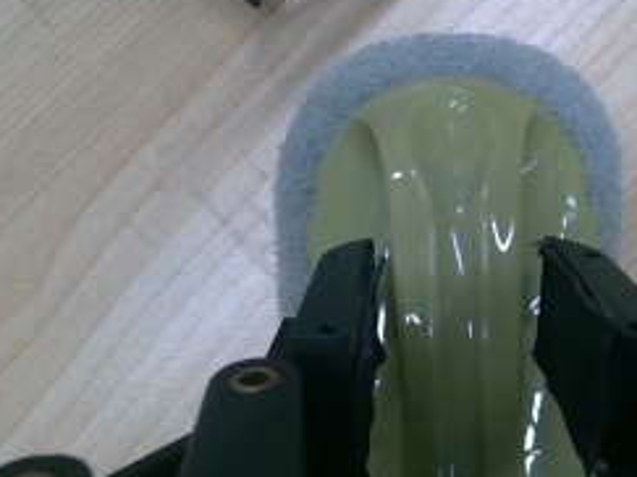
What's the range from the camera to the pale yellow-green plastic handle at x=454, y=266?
9.5 cm or so.
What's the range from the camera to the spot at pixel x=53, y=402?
16.4 cm or so.
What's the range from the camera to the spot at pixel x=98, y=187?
16.3 cm or so.
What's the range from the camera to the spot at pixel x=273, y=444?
6.1 cm or so.
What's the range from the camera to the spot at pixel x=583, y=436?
7.5 cm or so.
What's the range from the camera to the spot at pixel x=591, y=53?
13.9 cm or so.
